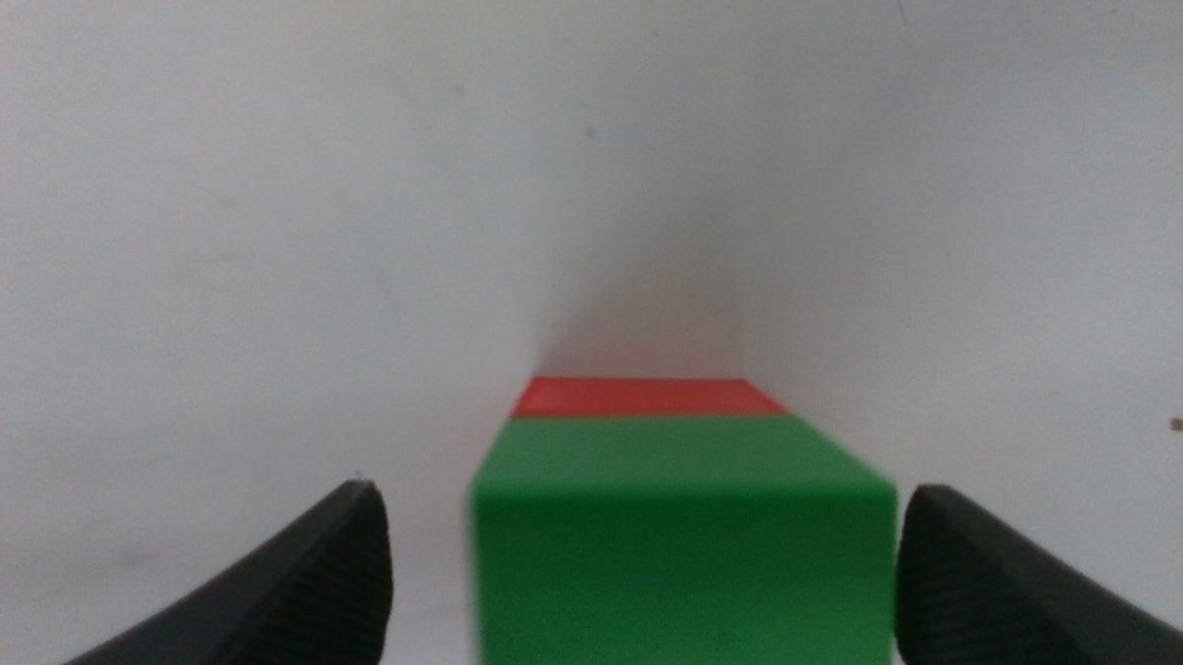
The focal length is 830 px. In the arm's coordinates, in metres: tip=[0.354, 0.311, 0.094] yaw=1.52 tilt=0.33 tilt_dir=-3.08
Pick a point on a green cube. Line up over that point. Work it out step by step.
Green cube: at (684, 553)
Going straight down, the gripper lands at: (638, 553)
Offset right in the image ~ 0.006 m
Offset up in the image ~ 0.002 m
Image right, in the arm's axes = (cos(yaw), sin(yaw)) = (cos(1.52), sin(1.52)) = (0.051, 0.999)
Image up, in the arm's axes = (-sin(yaw), cos(yaw)) = (-0.999, 0.051)
Move = offset right * image right + offset up * image up = 0.006 * (0.051, 0.999) + 0.002 * (-0.999, 0.051) = (-0.002, 0.006) m
Target = tip + move = (0.354, 0.311) + (-0.002, 0.006) = (0.352, 0.317) m
Distance to move = sqrt((-0.002)**2 + 0.006**2) = 0.006 m
Lined up before the move (within 0.02 m)? 0.006 < 0.02, so yes
